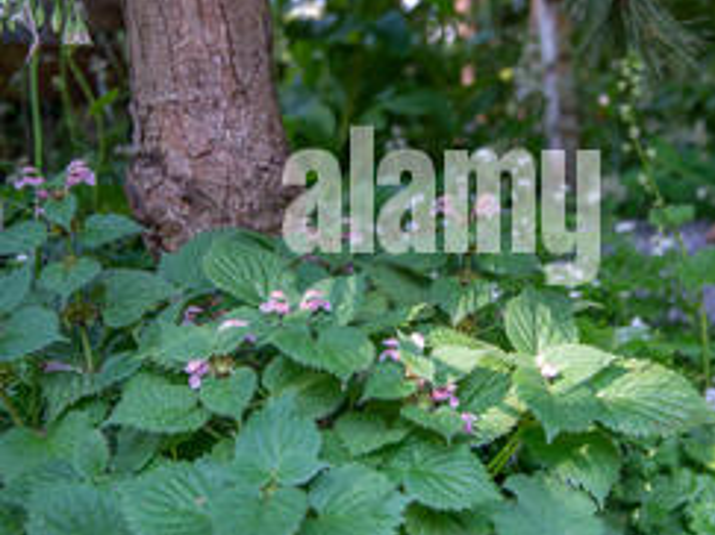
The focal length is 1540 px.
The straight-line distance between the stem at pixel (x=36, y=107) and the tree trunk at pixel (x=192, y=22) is 0.122m.
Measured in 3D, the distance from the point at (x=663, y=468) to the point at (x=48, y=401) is 0.401m.
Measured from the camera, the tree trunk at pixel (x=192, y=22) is 1.041m away.
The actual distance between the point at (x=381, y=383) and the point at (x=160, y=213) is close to 0.254m.
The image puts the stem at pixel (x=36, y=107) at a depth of 1.047m.
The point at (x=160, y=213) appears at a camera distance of 1.079m.
